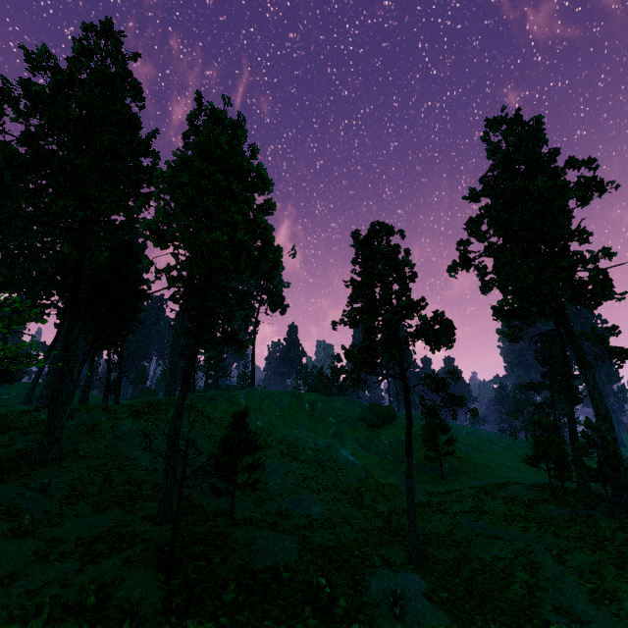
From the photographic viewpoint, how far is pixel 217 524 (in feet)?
44.9

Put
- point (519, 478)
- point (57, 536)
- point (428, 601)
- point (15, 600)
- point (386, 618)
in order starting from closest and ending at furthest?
1. point (15, 600)
2. point (386, 618)
3. point (428, 601)
4. point (57, 536)
5. point (519, 478)

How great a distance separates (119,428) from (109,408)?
5267 millimetres

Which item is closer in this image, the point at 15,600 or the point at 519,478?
the point at 15,600

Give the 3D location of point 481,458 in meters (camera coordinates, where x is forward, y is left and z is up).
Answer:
(43.44, -23.14, -20.02)

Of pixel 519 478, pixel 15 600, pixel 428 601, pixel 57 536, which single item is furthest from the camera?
pixel 519 478

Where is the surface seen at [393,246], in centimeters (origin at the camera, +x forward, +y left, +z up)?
(2547, -649, 545)

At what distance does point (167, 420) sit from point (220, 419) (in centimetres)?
923

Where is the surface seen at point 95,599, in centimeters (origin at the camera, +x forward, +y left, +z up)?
(873, 607, -793)

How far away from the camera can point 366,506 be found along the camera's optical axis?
89.2 feet

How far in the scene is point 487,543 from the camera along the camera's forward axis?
66.4ft

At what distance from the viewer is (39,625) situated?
773 cm

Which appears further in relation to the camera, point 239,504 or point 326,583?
point 239,504

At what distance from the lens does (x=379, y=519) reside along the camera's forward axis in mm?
25453

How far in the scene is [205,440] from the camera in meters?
27.3

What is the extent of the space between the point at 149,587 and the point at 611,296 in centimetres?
3718

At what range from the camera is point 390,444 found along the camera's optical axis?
44594mm

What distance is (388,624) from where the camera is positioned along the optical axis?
10.2m

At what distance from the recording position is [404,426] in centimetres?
4941

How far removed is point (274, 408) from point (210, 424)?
15.7 metres

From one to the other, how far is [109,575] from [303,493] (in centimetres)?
1788

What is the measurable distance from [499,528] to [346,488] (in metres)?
12.8

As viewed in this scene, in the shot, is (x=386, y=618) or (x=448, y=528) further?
(x=448, y=528)
